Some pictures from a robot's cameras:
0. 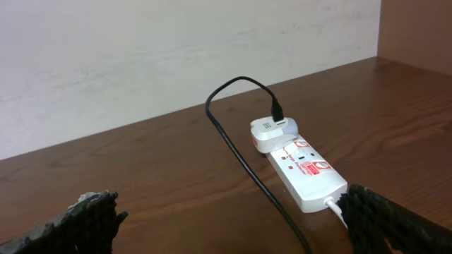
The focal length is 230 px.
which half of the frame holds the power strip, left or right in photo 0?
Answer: Right.
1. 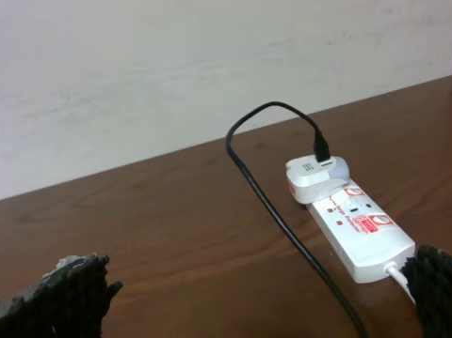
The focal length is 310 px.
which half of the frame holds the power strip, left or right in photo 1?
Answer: Right.
